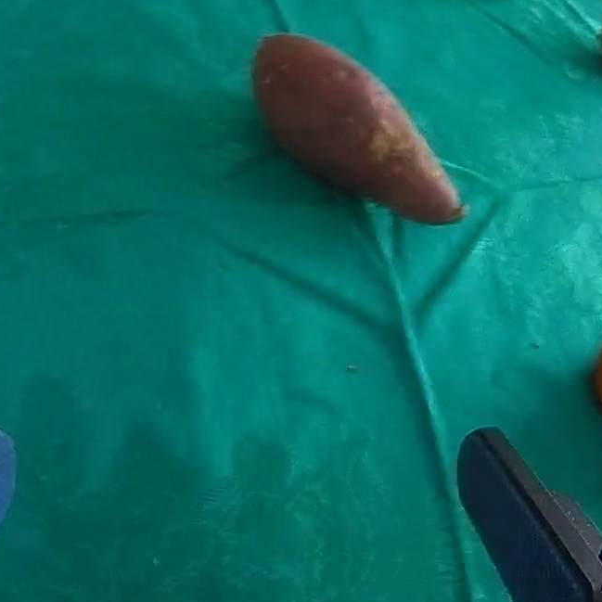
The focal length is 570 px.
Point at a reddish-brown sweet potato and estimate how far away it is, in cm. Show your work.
Location: (326, 111)
Edges: (255, 60), (463, 213)
Size in the image = √((463 − 255)² + (213 − 60)²) = 258 px
Real size ≈ 8.9 cm
Depth = focal length × real size ÷ size in the image = 570 × 8.9 ÷ 258 = 19.7 cm
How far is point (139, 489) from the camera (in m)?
0.145
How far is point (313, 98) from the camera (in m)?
0.183
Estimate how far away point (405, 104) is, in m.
0.233
